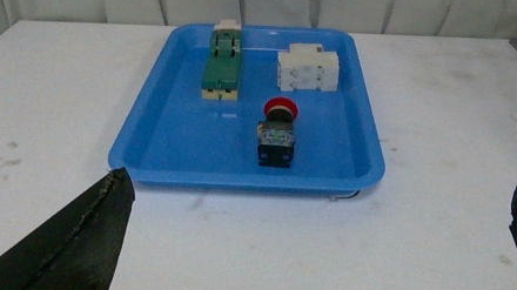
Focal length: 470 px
[INFO] jaw tip to the button at <277, 129> distance (inches): 14.8
